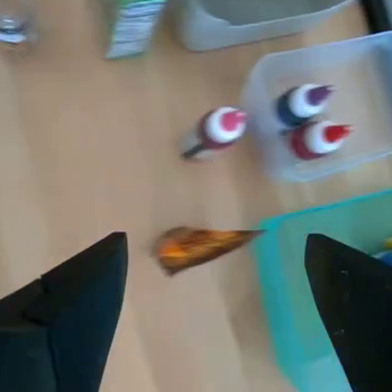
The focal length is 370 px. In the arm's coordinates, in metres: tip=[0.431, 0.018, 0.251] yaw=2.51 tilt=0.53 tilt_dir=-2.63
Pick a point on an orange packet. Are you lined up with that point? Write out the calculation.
Orange packet: at (193, 246)
Spot straight below the gripper: (132, 237)
Gap right in the picture ~ 0.040 m
Gap up in the picture ~ -0.005 m
Picture right, in the arm's axes = (cos(yaw), sin(yaw)) = (cos(2.51), sin(2.51)) = (-0.807, 0.590)
Picture up, in the arm's axes = (-sin(yaw), cos(yaw)) = (-0.590, -0.807)
Move = gap right * picture right + gap up * picture up = 0.040 * (-0.807, 0.590) + (-0.005) * (-0.590, -0.807) = (-0.029, 0.028) m
Goal = tip + move = (0.431, 0.018) + (-0.029, 0.028) = (0.402, 0.046) m
Distance to move = sqrt((-0.029)**2 + 0.028**2) = 0.040 m
Lined up (within 0.02 m)? 0.040 >= 0.02, so no
